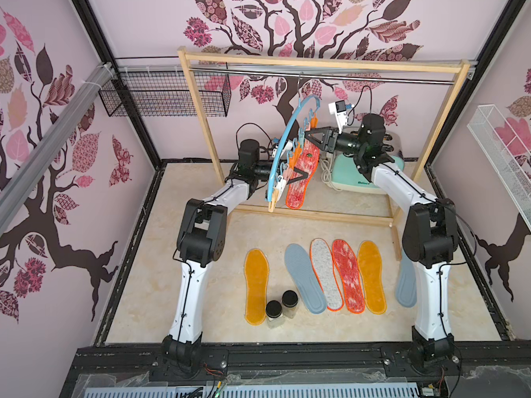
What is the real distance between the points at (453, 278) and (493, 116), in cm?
53.0
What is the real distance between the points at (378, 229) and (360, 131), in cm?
41.6
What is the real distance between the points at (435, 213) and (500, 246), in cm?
45.3
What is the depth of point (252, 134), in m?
0.804
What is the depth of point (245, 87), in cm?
102.8
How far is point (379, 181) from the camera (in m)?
0.728
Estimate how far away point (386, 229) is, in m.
1.022
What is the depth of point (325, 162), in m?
1.131
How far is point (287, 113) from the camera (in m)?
1.116
